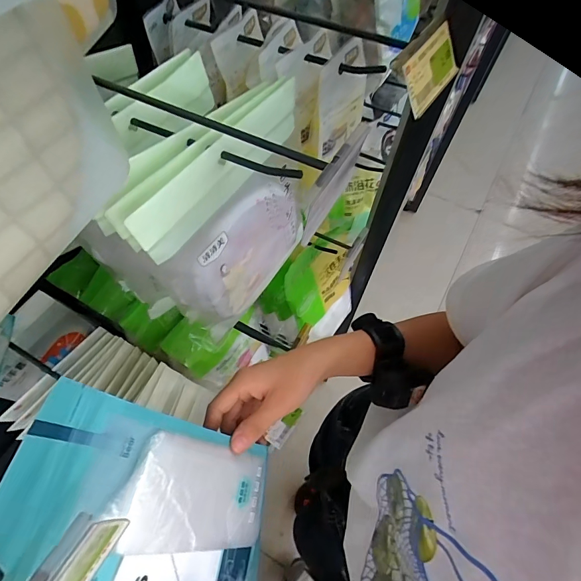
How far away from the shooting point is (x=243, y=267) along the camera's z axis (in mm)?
378

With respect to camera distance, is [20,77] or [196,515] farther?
[196,515]

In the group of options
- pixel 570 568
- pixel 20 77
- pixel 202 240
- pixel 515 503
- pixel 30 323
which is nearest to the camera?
pixel 20 77

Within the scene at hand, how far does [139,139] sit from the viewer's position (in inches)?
12.44

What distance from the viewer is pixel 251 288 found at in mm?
417

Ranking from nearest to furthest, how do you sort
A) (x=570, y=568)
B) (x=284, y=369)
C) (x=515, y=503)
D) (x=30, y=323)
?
(x=570, y=568)
(x=515, y=503)
(x=284, y=369)
(x=30, y=323)

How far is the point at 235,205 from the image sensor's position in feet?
1.065

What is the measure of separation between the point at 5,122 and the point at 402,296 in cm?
220.0

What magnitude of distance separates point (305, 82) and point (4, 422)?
0.529 m

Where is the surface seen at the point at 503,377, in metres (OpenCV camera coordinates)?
(0.135, 0.055, 0.241)

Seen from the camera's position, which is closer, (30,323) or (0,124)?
(0,124)

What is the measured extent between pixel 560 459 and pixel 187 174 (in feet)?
0.927

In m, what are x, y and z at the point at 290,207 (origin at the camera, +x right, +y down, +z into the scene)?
(0.000, -0.087, 0.395)

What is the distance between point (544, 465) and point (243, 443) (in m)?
0.212

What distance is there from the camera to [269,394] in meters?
0.333

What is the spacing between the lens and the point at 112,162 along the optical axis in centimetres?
17.9

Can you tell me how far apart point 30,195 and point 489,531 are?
0.932 feet

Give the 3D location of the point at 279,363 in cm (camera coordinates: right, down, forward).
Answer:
(-1.0, 6.6, 34.6)

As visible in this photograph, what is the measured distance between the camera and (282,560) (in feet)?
3.713

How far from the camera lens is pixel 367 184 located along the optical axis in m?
0.651

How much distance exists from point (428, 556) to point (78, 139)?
0.314 meters

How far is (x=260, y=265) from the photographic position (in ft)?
1.353
